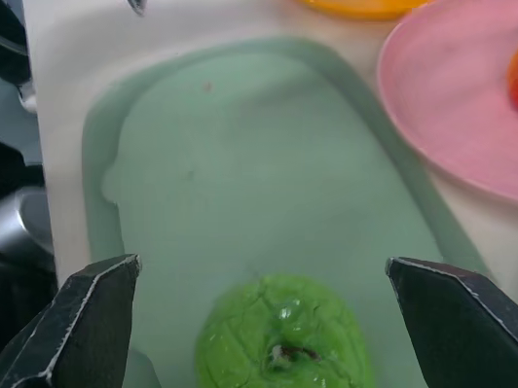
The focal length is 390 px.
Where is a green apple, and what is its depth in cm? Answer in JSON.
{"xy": [282, 366], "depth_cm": 13.4}
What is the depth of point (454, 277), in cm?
7.4
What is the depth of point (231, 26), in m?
0.316
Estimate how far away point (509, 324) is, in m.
0.062
